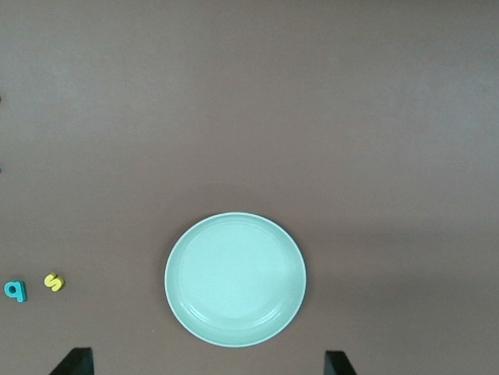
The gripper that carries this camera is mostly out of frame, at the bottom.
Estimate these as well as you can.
Compared with the fingertips, the plate at (234, 276) sits off to the side by 0.9 cm right.
